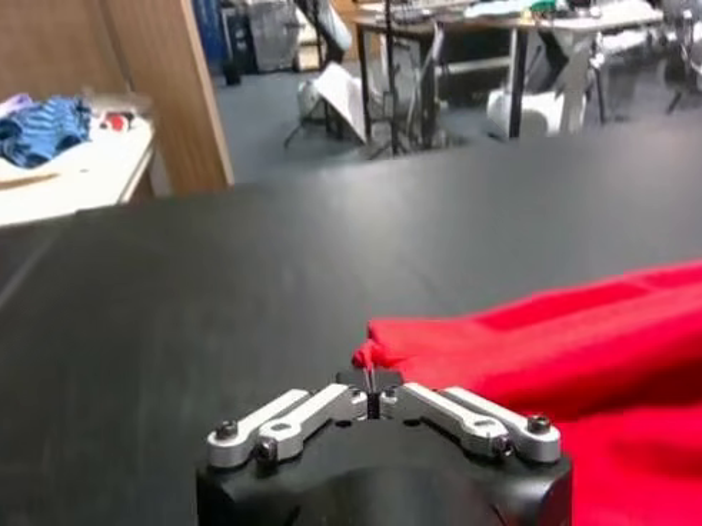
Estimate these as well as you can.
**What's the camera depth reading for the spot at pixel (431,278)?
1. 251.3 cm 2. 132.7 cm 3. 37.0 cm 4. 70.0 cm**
3. 37.0 cm

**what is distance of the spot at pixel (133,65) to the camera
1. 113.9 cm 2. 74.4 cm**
1. 113.9 cm

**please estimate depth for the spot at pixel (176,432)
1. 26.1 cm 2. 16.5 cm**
1. 26.1 cm

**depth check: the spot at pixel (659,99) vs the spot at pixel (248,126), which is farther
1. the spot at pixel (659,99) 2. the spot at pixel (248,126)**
2. the spot at pixel (248,126)

